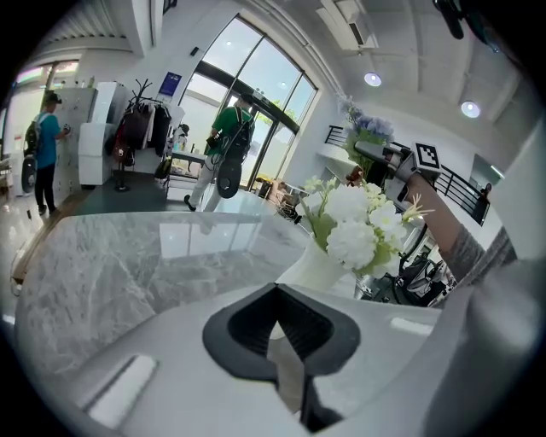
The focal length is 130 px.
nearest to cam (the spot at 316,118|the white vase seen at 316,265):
the white vase seen at 316,265
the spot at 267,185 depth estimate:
4.05 m
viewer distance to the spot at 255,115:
2.90 m
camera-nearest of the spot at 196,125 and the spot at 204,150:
the spot at 196,125
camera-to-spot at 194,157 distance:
1.81 m
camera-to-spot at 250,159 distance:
3.57 m
